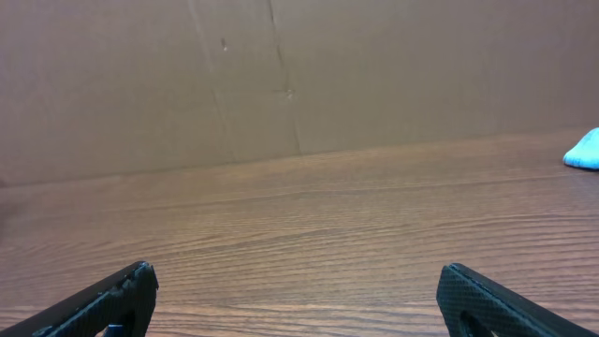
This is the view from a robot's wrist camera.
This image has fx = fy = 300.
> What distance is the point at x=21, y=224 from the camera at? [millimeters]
~593 mm
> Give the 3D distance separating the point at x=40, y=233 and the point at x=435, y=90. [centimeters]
~76.1 cm
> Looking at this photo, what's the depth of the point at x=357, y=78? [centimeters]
~56.0 cm
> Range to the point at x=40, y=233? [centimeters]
~54.2 cm
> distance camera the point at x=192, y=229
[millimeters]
~466 mm
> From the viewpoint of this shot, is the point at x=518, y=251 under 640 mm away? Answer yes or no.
yes
